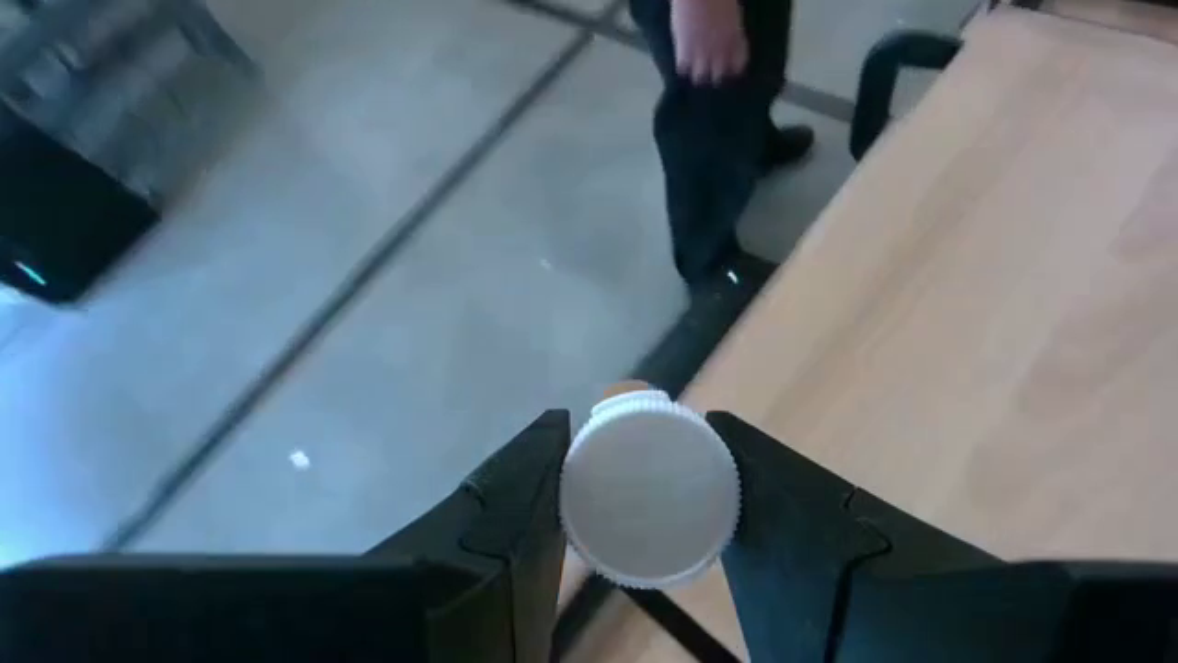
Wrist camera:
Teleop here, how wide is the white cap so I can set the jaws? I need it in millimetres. 26
